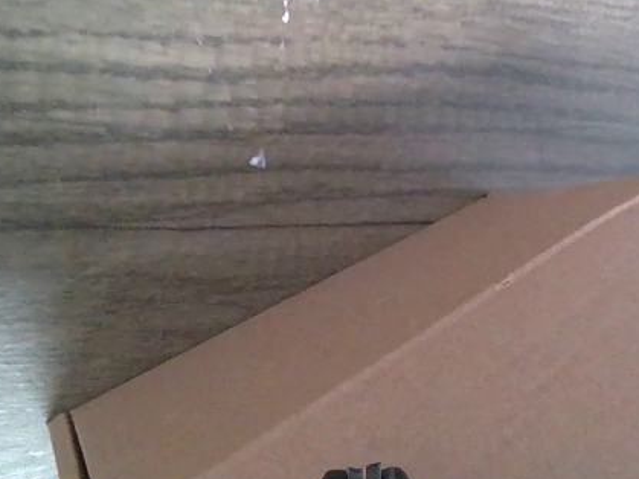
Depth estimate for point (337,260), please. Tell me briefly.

Point (337,260) sits about 21.7 centimetres away.

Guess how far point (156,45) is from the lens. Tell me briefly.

It's roughly 18.3 centimetres from the lens.

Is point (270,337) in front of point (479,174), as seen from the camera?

yep

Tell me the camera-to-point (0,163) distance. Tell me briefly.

Looks like 16.7 centimetres.

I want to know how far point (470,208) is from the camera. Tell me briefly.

I'd estimate 23.8 centimetres.

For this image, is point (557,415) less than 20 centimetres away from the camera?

yep

